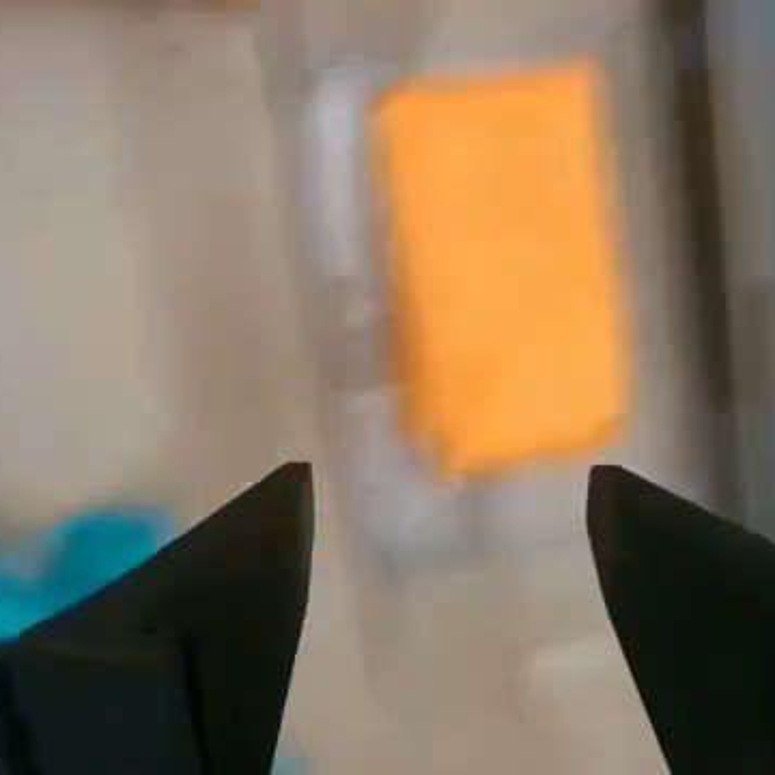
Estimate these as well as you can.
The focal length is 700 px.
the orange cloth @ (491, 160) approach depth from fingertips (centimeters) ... 16.8
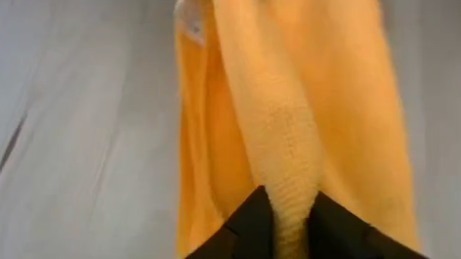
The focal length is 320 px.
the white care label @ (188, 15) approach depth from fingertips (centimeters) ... 5.3
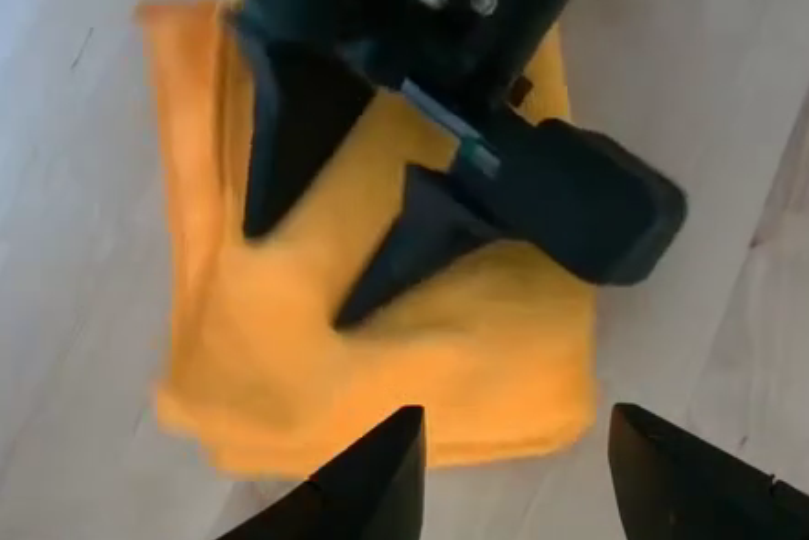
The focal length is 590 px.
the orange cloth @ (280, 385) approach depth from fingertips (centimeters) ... 10.3
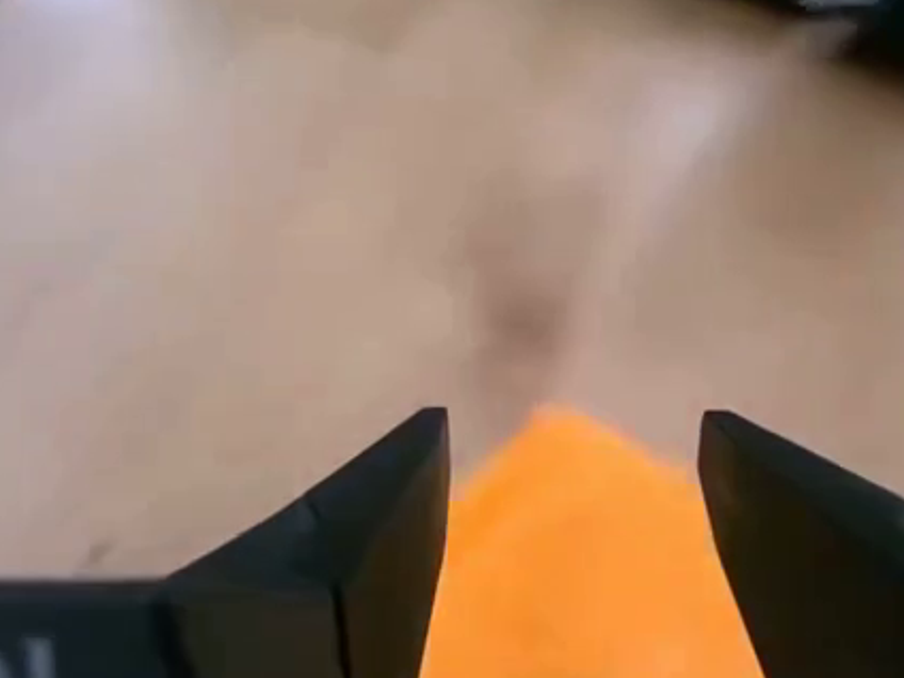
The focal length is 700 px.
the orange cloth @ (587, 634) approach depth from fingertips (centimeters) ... 3.3
